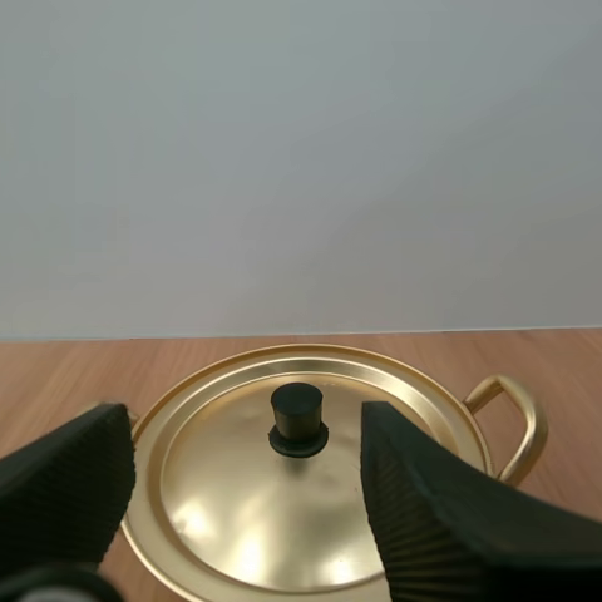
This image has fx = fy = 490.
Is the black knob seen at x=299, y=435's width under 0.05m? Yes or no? yes
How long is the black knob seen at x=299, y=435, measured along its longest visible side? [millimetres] 33mm
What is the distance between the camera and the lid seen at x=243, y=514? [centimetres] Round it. 20cm
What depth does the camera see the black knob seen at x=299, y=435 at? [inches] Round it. 9in
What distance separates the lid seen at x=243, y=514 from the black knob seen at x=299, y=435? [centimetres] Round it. 4cm
